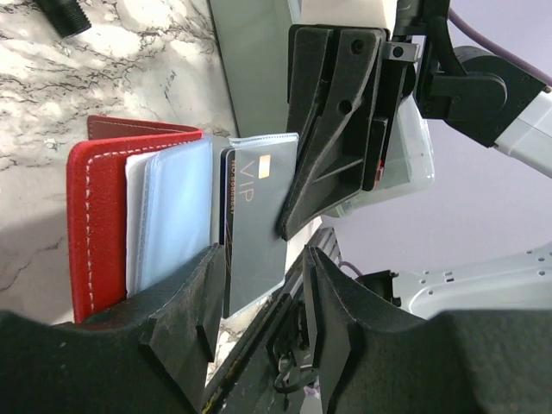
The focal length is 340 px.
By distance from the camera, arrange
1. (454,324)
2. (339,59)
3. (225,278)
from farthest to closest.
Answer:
(339,59) > (225,278) > (454,324)

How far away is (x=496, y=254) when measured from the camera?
66.1 cm

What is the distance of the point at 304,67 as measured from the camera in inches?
7.92

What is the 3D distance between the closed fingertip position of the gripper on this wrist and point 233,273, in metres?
0.026

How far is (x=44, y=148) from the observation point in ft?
0.645

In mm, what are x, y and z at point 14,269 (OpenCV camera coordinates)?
(-135, 30, 170)

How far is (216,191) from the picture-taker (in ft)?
0.480

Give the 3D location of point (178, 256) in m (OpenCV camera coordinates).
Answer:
(-0.036, 0.016, 0.122)

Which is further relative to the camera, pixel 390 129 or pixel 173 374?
pixel 390 129

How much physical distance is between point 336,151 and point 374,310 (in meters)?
0.154

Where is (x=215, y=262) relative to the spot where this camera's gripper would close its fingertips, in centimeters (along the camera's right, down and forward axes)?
(-1.9, 0.2, -1.4)

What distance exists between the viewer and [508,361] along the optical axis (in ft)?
0.101

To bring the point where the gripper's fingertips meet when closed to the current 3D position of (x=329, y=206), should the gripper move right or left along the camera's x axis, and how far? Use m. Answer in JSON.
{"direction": "right", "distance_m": 0.039}

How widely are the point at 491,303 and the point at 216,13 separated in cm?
47.1

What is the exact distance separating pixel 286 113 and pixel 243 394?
304 millimetres

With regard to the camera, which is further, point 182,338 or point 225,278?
point 225,278

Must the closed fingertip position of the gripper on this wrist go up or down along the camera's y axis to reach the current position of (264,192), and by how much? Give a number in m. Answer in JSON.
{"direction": "up", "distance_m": 0.028}

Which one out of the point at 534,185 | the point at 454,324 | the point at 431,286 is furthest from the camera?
the point at 534,185

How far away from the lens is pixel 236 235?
16.0 centimetres

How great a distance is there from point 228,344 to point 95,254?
264 millimetres

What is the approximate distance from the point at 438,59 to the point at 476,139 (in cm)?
7.3

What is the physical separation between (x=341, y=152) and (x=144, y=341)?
0.186 m

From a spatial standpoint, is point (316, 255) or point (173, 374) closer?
point (173, 374)

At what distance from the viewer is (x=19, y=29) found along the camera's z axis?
19.6 centimetres

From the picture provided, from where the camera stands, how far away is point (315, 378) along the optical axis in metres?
0.466

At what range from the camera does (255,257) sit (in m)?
0.177

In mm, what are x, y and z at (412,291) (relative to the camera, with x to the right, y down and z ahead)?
(161, 97, 405)
